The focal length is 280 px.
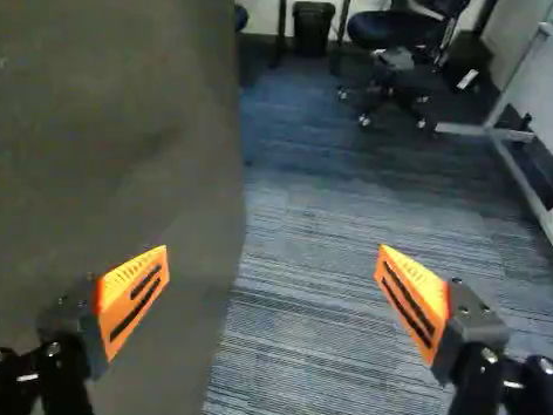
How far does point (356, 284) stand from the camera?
1074 mm

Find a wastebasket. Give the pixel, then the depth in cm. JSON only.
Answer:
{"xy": [313, 27], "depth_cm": 235.5}

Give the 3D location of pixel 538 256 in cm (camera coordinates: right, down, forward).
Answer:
(107.5, 19.7, 118.8)

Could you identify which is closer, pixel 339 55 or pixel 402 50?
pixel 402 50

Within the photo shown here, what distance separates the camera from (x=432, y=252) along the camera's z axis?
118.1 centimetres

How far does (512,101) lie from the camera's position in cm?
186.0

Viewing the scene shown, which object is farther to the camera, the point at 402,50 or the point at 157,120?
the point at 402,50

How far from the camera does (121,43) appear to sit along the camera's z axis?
25.5 centimetres

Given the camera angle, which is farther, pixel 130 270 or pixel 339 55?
pixel 339 55

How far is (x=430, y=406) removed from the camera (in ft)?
2.750

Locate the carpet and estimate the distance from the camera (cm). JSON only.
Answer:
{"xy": [326, 367], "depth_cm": 88.9}

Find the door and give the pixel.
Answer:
[46,131]

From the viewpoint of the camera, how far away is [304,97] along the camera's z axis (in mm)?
2014

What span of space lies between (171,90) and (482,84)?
8.477ft

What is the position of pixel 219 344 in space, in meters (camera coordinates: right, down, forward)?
(-0.184, 0.435, 0.919)

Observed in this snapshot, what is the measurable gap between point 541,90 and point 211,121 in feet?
6.698

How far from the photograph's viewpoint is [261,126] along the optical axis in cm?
174.8

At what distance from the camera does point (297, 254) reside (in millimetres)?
1146

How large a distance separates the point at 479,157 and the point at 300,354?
4.851 ft

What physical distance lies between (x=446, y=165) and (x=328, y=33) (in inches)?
67.02
